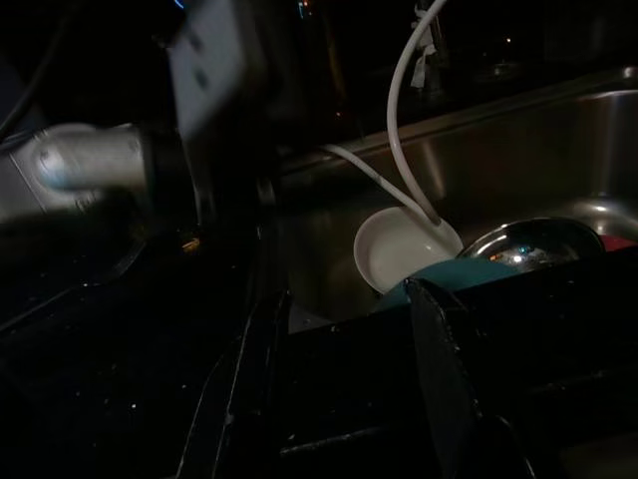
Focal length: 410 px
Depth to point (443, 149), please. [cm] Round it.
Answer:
49
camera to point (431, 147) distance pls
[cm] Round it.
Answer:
49
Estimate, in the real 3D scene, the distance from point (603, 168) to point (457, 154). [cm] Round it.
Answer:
18
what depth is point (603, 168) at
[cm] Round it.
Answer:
49
